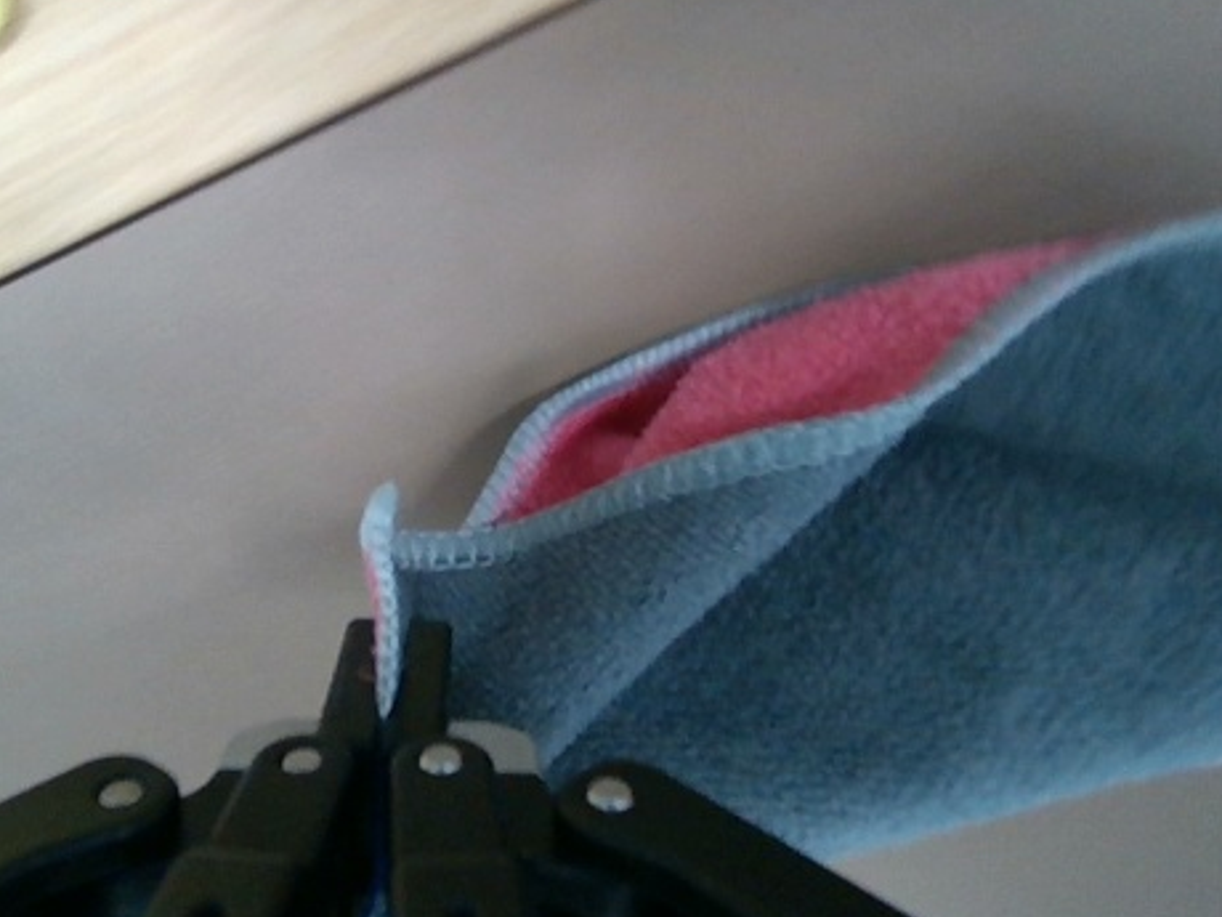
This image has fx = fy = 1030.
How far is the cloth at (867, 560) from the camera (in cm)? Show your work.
Physical size ≈ 9.1 cm
Edges: (815, 293), (921, 833)
Apparent size = √((921 - 815)² + (833 - 293)²) = 550 px
Distance from the camera = focal length · physical size / apparent size = 1030 · 9.1 / 550 = 17.0 cm
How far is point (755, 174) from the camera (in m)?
0.175
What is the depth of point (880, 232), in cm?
17.6
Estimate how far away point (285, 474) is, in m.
0.197
